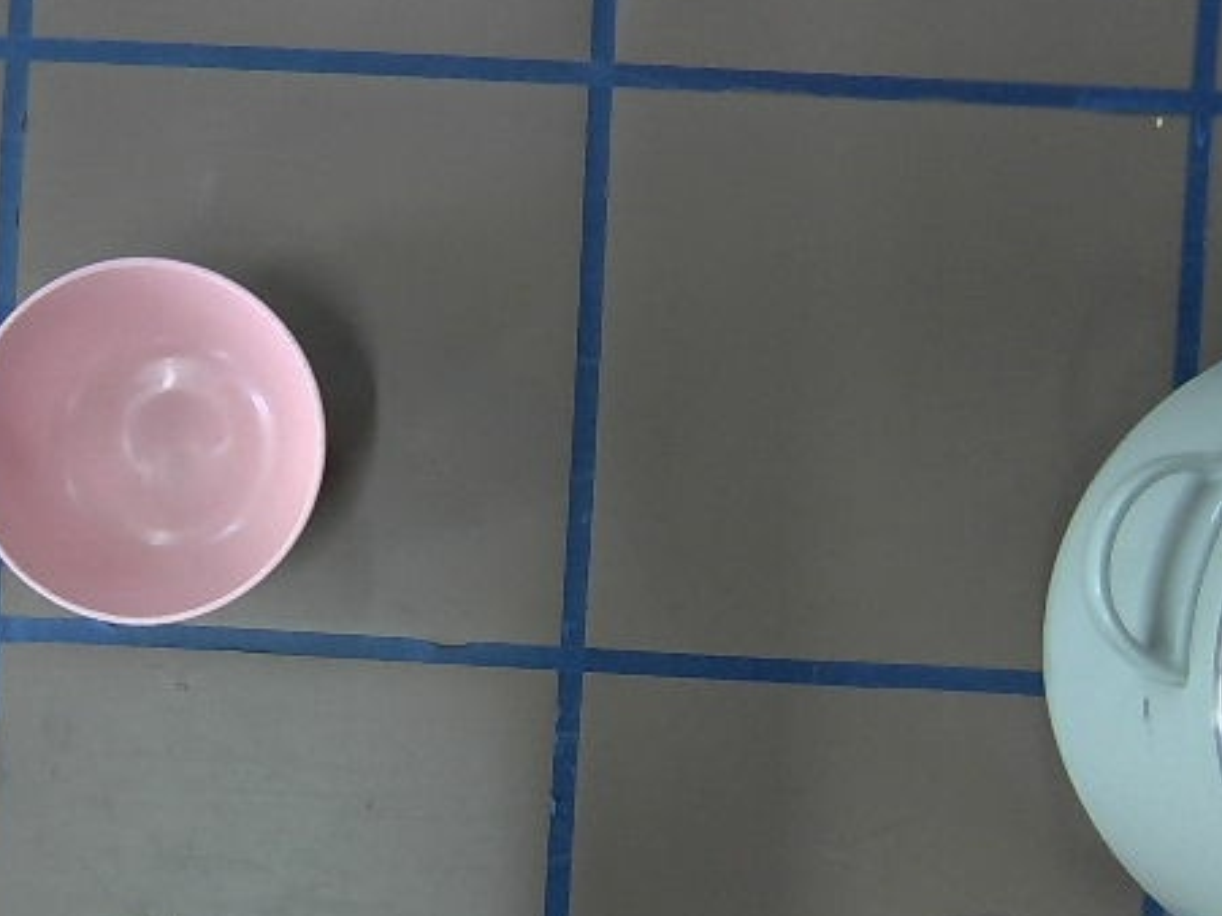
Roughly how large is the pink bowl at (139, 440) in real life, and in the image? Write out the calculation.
True size ≈ 13.4 cm
Opposite edges: (14, 569), (270, 313)
Apparent size = sqrt((270 - 14)^2 + (569 - 313)^2) = 362 px
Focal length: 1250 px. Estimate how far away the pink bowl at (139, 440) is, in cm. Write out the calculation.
Distance = focal length * true size / apparent size = 1250 * 13.4 / 362 = 46.3 cm
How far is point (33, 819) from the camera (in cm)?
51.8
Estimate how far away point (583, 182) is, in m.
0.513
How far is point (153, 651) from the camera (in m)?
0.517
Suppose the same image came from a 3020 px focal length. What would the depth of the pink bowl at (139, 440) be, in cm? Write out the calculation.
Distance = focal length * true size / apparent size = 3020 * 13.4 / 362 = 111.8 cm
